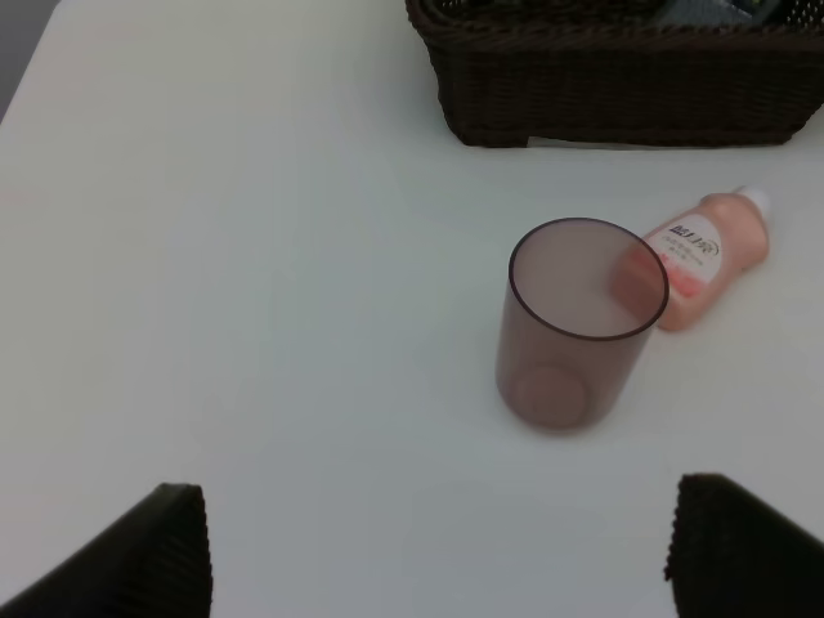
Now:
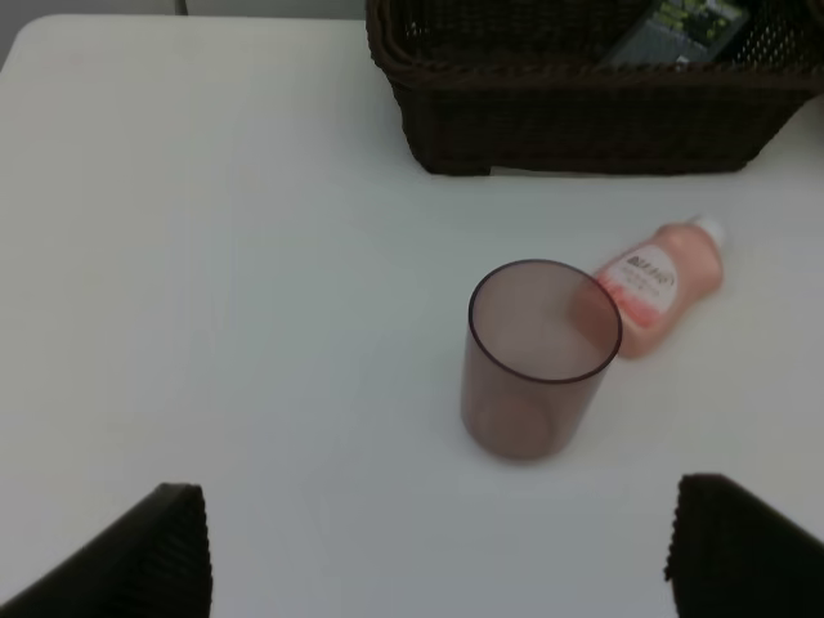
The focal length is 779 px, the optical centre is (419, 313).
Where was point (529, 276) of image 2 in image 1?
[571, 236]
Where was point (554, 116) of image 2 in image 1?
[594, 82]
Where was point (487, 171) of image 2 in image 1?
[524, 143]
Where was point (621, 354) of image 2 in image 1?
[663, 324]
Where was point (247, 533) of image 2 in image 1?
[278, 497]
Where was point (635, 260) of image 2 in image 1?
[678, 229]
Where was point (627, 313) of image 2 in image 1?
[671, 281]
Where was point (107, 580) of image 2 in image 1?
on the gripper
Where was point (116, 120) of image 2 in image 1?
[149, 90]
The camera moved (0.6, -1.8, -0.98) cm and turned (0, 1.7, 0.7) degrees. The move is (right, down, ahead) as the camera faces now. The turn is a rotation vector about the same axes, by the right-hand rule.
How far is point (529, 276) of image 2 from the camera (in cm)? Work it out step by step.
Same point in image 1: (571, 236)
Lens distortion: small
Without the rotation = (571, 236) rotated by (0, -1.7, -0.7) degrees = (546, 235)
Shift in y = 235 - 276 = -41 px
Pixels from centre = 235 - 313 = -78 px
Depth = (focal length * move down - pixels from centre * move ahead) / shift = (779 * (-1.8) - (-78) * (-0.98)) / (-41) = (-1402.2 - 76.44) / (-41) = -1478.64 / (-41) = 36.1 cm
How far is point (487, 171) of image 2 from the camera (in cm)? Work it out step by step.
Same point in image 1: (524, 143)
Lens distortion: small
Without the rotation = (524, 143) rotated by (0, -1.7, -0.7) degrees = (498, 142)
Shift in y = 142 - 171 = -29 px
Pixels from centre = 142 - 313 = -171 px
Depth = (focal length * move down - pixels from centre * move ahead) / shift = (779 * (-1.8) - (-171) * (-0.98)) / (-29) = (-1402.2 - 167.58) / (-29) = -1569.78 / (-29) = 54.1 cm
